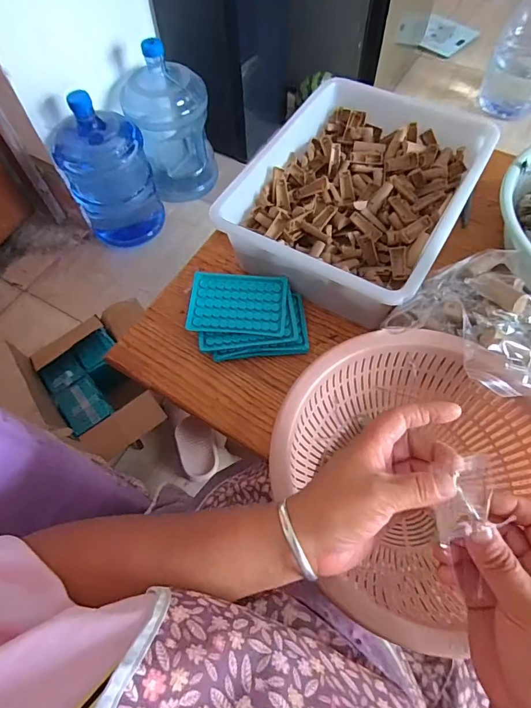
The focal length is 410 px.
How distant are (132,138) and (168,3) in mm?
391

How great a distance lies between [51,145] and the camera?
1.079 m

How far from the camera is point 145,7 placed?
1.127 m

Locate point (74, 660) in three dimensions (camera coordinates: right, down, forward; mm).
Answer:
(-87, 139, 187)

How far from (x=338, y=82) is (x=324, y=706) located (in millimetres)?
763

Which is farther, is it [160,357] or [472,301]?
[160,357]

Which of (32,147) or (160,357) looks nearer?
(160,357)

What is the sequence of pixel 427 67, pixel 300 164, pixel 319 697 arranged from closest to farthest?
1. pixel 319 697
2. pixel 300 164
3. pixel 427 67

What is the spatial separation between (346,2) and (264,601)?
1.621m

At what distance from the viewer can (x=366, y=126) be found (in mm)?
662

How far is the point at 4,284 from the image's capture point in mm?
1287

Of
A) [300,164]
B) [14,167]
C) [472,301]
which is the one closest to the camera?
[472,301]

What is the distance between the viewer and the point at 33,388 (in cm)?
95.0

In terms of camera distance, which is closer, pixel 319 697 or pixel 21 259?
pixel 319 697

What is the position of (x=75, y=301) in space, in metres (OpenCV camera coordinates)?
(-0.585, -0.161, 1.278)

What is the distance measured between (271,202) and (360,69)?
1140mm

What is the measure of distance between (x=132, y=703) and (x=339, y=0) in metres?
1.684

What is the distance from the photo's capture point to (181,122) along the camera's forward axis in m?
1.216

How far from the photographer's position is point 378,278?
568 millimetres

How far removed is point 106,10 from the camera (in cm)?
106.3

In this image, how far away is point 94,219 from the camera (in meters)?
1.308

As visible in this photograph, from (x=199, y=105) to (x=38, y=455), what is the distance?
1122 mm

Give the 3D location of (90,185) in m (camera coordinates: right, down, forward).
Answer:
(-0.513, -0.494, 1.216)
